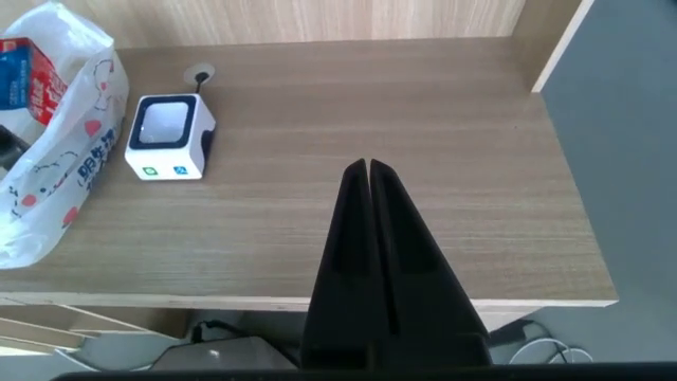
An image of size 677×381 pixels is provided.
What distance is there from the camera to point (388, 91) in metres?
0.580

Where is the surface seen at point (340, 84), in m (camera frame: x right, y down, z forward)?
(0.004, -0.178, 0.592)

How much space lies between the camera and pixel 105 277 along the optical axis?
0.425 m

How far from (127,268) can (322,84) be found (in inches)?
15.79

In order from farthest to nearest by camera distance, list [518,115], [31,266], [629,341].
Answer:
[629,341] > [518,115] > [31,266]

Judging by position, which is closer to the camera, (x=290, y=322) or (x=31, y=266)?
(x=31, y=266)

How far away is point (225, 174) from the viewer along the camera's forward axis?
0.502 metres

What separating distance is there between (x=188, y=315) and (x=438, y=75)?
97.2 cm

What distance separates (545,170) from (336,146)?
1.008 feet

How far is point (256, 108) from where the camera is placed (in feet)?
1.861

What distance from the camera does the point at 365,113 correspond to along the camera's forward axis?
1.821 ft

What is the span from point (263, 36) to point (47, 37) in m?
0.323

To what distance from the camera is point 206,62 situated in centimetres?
62.9

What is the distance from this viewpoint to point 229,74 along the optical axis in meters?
0.612

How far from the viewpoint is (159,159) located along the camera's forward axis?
46.9cm

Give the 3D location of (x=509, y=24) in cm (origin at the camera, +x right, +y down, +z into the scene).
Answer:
(30.1, -28.7, 60.4)

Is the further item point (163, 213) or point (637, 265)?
point (637, 265)
